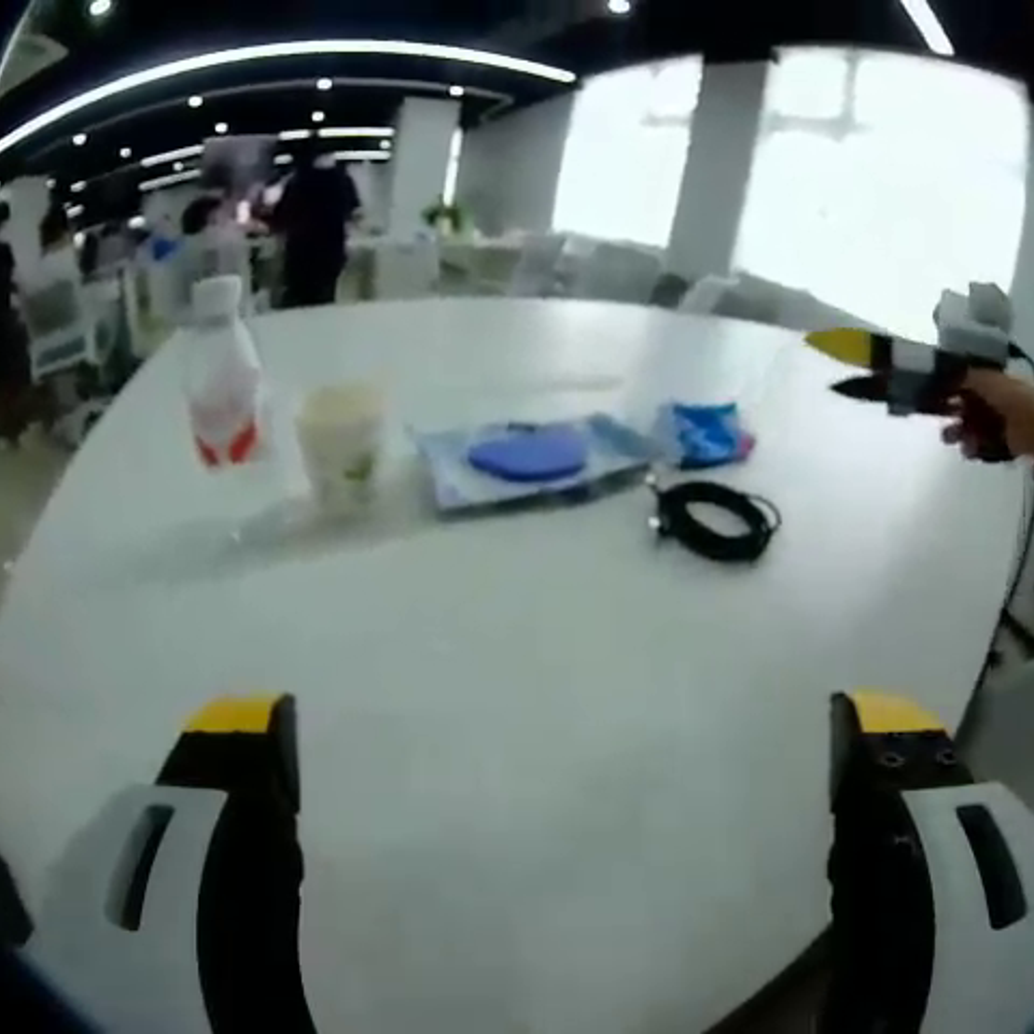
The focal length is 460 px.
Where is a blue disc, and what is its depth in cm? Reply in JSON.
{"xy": [550, 453], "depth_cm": 40.6}
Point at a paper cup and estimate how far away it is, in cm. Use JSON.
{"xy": [339, 425], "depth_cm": 25.9}
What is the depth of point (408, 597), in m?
0.258
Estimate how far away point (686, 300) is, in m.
1.388
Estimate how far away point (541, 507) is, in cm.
35.5
